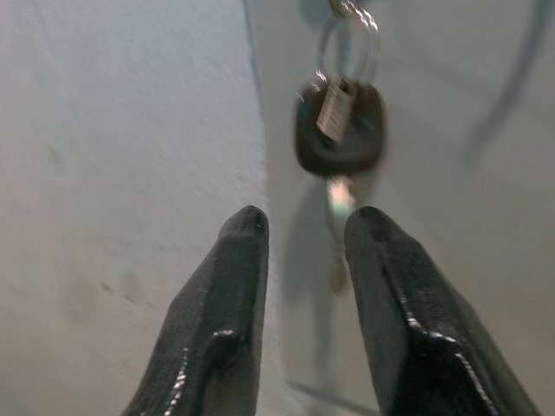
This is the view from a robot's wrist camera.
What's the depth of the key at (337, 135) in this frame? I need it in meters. Roughly 0.120 meters from the viewpoint.
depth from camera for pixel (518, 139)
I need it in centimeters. It's 9.5 centimeters away.
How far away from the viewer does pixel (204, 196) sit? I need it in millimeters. I'd say 180 millimeters.
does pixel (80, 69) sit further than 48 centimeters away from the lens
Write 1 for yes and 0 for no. 0
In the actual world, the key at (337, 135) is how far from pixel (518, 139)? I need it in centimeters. approx 5.2 centimeters
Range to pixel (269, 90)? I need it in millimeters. I'd say 140 millimeters.
